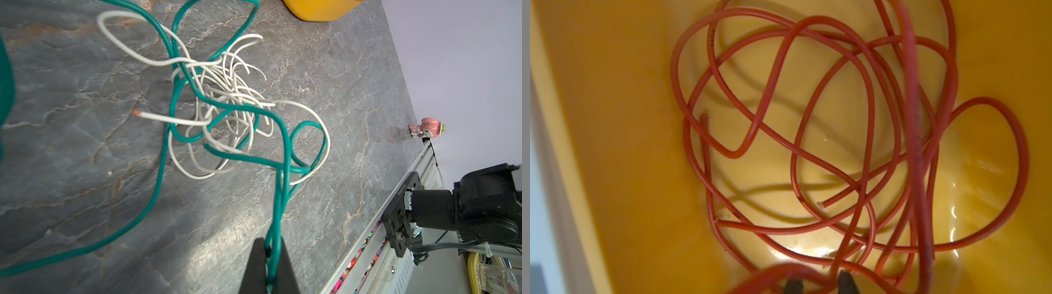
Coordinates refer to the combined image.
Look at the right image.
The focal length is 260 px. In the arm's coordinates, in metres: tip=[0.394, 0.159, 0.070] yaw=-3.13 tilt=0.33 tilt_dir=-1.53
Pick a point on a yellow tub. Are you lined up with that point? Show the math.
Yellow tub: at (608, 120)
Spot straight below the gripper: (817, 225)
Offset right in the picture ≈ -0.072 m
Offset up in the picture ≈ 0.058 m
Picture right, in the arm's axes = (cos(yaw), sin(yaw)) = (cos(-3.13), sin(-3.13)) = (-1.000, -0.012)
Picture up, in the arm's axes = (-sin(yaw), cos(yaw)) = (0.012, -1.000)
Move = offset right × picture right + offset up × picture up = -0.072 × (-1.000, -0.012) + 0.058 × (0.012, -1.000) = (0.073, -0.057) m
New position = tip + move = (0.394, 0.159) + (0.073, -0.057) = (0.467, 0.102) m
Length of the move = √(0.073² + (-0.057)²) = 0.093 m
Lined up (within 0.02 m)? 0.093 ≥ 0.02, so no
